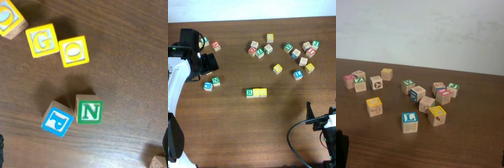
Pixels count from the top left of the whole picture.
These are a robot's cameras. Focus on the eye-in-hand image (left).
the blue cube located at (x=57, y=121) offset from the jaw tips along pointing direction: 7.6 centimetres
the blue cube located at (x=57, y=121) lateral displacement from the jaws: left 2.5 centimetres
